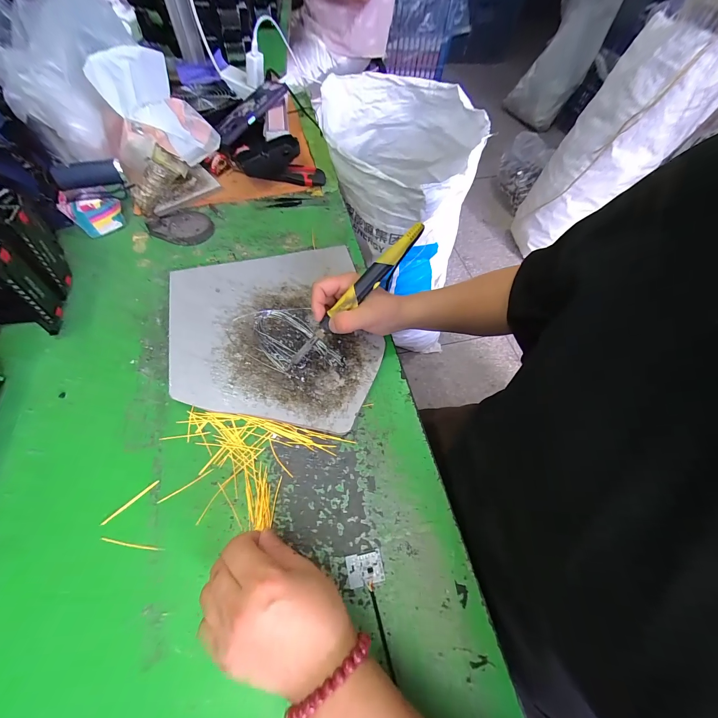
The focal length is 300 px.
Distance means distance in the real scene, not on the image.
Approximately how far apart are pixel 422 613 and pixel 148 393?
0.361m

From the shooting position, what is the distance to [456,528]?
0.295 meters

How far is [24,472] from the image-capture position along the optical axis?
0.303m

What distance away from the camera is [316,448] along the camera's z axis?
1.073ft

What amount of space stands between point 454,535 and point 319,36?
2073 mm

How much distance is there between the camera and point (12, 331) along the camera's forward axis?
0.381 metres

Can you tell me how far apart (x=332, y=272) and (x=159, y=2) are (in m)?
0.927

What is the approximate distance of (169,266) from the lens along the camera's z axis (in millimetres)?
448

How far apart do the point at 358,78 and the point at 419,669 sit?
95.6 centimetres

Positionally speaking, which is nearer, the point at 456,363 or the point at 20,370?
the point at 20,370

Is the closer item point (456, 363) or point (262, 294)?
point (262, 294)

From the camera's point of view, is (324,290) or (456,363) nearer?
(324,290)

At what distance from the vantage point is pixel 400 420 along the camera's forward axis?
13.65 inches

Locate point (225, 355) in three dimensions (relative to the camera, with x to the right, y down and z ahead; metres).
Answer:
(-0.162, -0.005, 0.366)

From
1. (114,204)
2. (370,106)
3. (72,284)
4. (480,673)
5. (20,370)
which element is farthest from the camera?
(370,106)

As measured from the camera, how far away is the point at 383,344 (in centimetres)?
38.2

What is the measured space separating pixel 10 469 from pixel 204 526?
0.688ft

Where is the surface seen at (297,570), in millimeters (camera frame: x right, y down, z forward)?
(-46, 160, 228)

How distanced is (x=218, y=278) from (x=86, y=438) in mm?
241

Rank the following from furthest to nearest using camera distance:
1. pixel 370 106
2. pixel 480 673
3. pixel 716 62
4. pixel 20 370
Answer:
1. pixel 716 62
2. pixel 370 106
3. pixel 20 370
4. pixel 480 673

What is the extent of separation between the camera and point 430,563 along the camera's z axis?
279mm

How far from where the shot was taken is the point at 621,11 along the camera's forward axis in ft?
5.045

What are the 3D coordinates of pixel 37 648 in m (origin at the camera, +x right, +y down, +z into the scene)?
(-0.257, 0.231, 0.241)
